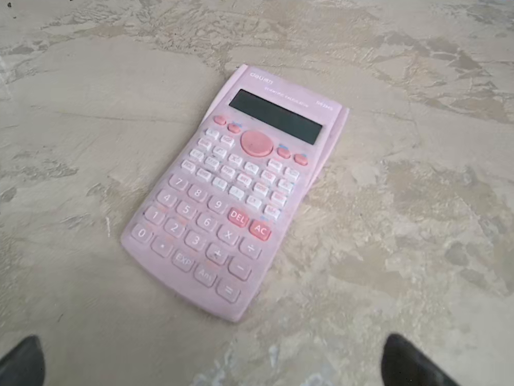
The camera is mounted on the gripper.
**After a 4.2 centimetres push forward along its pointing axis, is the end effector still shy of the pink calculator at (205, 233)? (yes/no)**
Yes

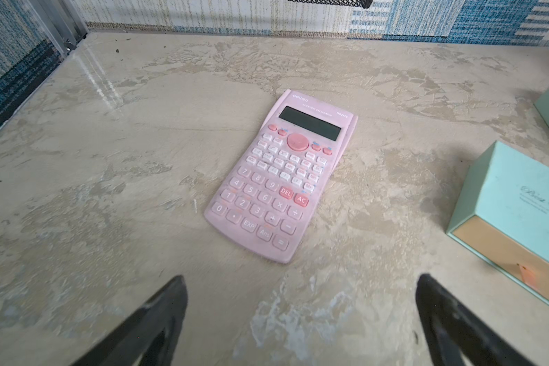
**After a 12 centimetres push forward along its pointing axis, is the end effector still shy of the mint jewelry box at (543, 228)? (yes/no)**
No

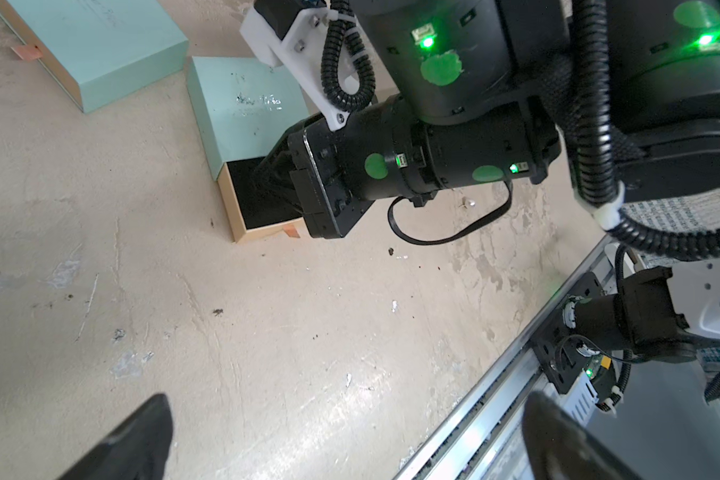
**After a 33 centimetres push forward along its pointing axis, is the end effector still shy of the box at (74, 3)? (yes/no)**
No

